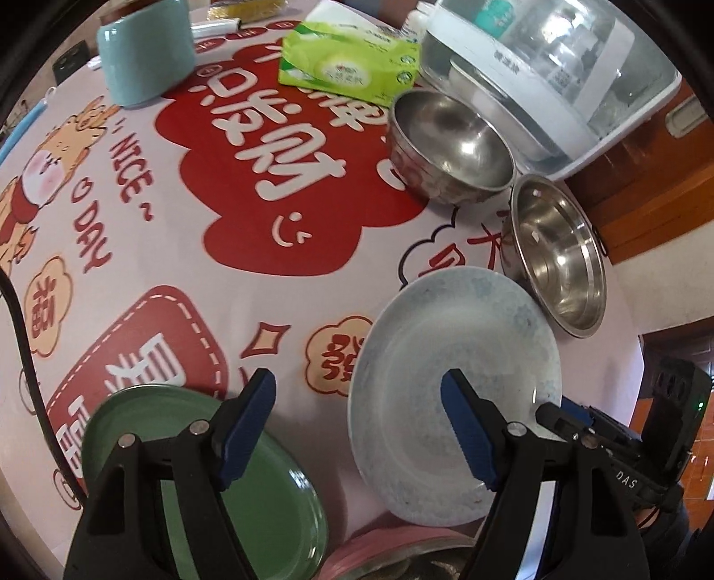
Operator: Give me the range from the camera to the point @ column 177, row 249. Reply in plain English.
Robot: It's about 158 millimeters away.
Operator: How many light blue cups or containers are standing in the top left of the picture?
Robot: Just one
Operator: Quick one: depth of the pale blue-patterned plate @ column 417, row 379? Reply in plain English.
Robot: Around 169 millimeters.
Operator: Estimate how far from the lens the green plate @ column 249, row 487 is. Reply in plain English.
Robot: I'd say 132 millimeters.
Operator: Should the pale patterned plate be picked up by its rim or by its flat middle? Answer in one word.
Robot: Rim
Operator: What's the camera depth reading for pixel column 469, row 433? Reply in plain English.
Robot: Looks like 82 millimeters.
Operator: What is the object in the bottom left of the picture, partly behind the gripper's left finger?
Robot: A green plate
